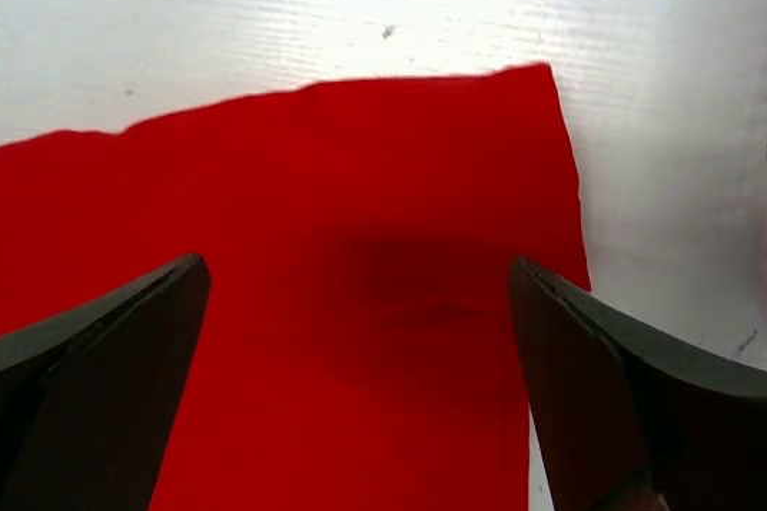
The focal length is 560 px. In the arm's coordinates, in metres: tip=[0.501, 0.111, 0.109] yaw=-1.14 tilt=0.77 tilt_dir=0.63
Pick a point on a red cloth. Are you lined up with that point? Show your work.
Red cloth: pixel (359, 213)
Where the gripper would land if it went straight down: (407, 214)
Gap right in the image: about -0.021 m
Gap up in the image: about 0.000 m
Image right, in the arm's axes = (cos(yaw), sin(yaw)) = (cos(-1.14), sin(-1.14)) = (0.418, -0.909)
Image up, in the arm's axes = (-sin(yaw), cos(yaw)) = (0.909, 0.418)
Move = gap right * image right + gap up * image up = -0.021 * (0.418, -0.909) + 0.000 * (0.909, 0.418) = (-0.009, 0.019) m
Goal = tip + move = (0.501, 0.111) + (-0.009, 0.019) = (0.492, 0.130) m
Distance to move = sqrt((-0.009)^2 + 0.019^2) = 0.021 m
Lined up (within 0.02 m)? 0.021 >= 0.02, so no
